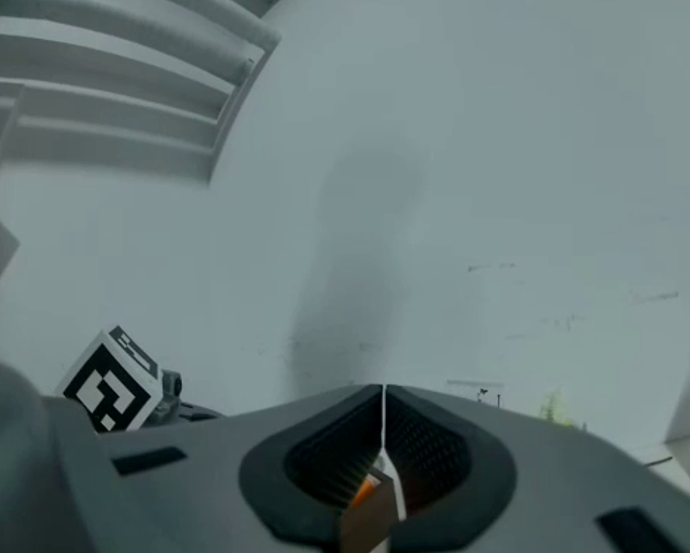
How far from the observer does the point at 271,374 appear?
2.049ft

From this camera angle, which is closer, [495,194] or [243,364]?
[495,194]

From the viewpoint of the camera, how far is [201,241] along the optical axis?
929 millimetres

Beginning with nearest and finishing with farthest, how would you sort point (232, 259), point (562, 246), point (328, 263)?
point (562, 246), point (328, 263), point (232, 259)

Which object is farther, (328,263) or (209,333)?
(209,333)

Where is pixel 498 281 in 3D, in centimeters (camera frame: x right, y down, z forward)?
(21.0, 0.8, 26.1)

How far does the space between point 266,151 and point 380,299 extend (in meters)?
0.553

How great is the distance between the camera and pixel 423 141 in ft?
1.061

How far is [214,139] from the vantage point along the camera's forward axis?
90.9 centimetres

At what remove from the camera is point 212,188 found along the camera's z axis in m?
0.880

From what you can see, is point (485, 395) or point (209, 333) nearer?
point (485, 395)

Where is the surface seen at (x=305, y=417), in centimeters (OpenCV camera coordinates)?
(-1.5, 4.7, 6.8)

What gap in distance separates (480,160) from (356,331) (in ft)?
1.198

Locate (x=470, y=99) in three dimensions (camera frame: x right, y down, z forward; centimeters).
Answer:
(19.1, -29.0, 26.6)

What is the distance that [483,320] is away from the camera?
27.5 centimetres

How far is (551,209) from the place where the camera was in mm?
210

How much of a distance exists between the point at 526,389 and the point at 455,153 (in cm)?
37.3

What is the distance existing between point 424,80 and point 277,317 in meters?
0.624

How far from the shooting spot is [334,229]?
0.448m

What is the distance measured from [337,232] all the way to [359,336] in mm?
208

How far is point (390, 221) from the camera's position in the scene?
36.8cm

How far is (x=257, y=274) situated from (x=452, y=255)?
0.527 m

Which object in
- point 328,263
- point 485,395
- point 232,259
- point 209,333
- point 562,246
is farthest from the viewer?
point 209,333
